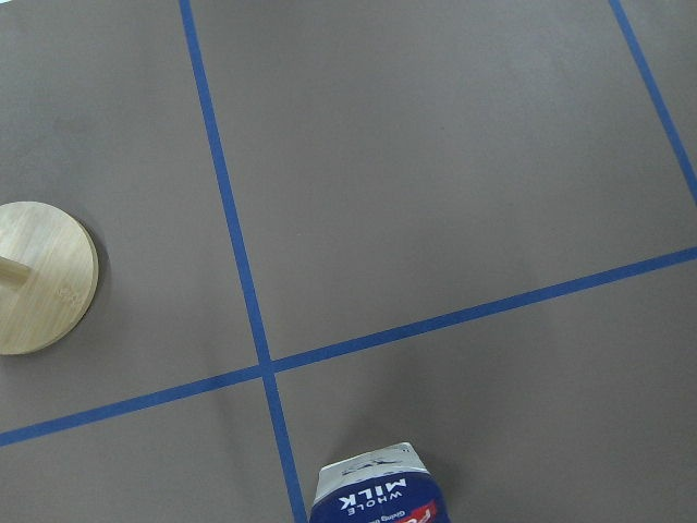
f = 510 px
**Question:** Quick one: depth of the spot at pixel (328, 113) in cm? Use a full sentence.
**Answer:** Seen from the camera, the spot at pixel (328, 113) lies at a depth of 45.8 cm.

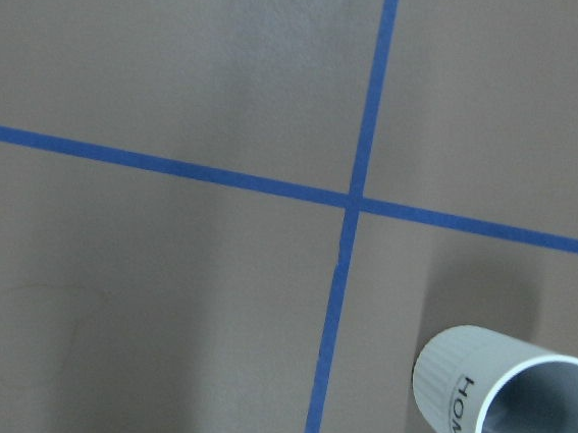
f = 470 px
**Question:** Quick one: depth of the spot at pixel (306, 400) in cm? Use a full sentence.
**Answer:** Seen from the camera, the spot at pixel (306, 400) lies at a depth of 31.6 cm.

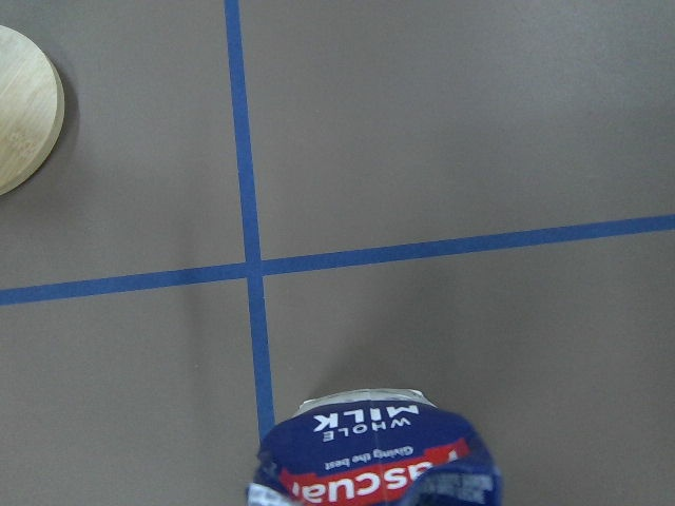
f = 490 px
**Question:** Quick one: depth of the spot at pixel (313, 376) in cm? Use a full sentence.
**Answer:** Seen from the camera, the spot at pixel (313, 376) lies at a depth of 30.1 cm.

